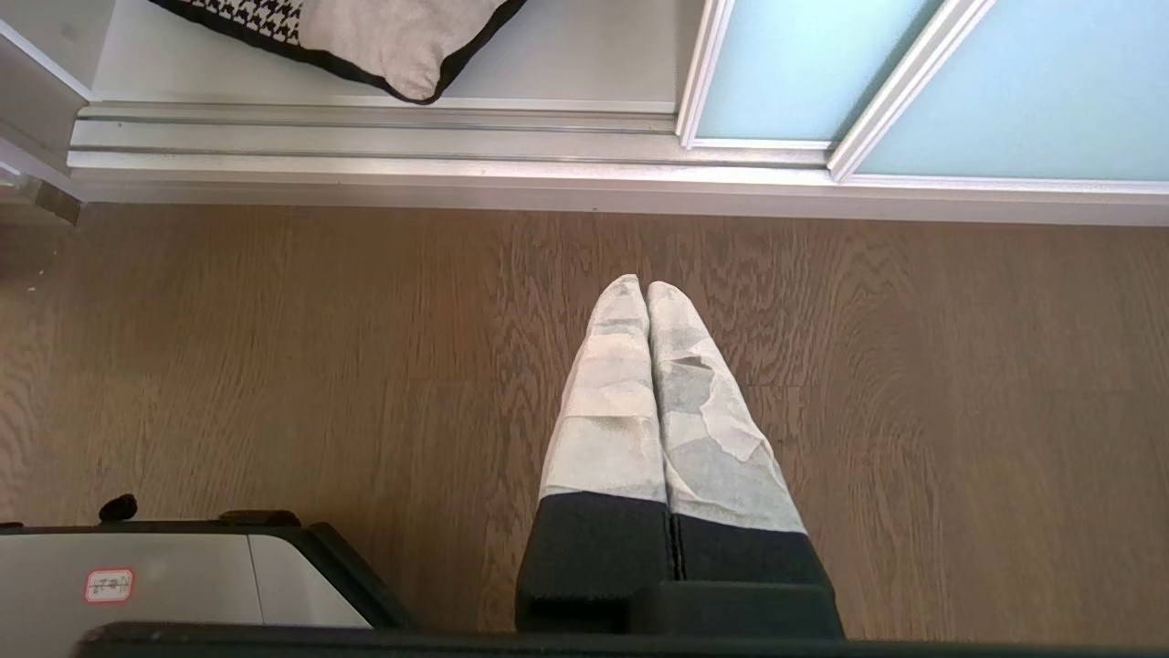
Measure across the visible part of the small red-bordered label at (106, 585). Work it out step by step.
Actual size ≈ 3.4 cm
Endpoints: (85, 585), (132, 585)
Size in the image = 132 − 85 = 47 px
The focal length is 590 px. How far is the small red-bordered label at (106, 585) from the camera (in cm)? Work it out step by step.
Distance = focal length × actual size / size in the image = 590 × 3.4 / 47 = 42.7 cm
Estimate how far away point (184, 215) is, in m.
0.777
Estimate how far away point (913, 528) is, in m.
0.698
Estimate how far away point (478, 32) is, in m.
0.648
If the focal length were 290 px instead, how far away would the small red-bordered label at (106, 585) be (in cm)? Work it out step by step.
Distance = focal length × actual size / size in the image = 290 × 3.4 / 47 = 21.0 cm
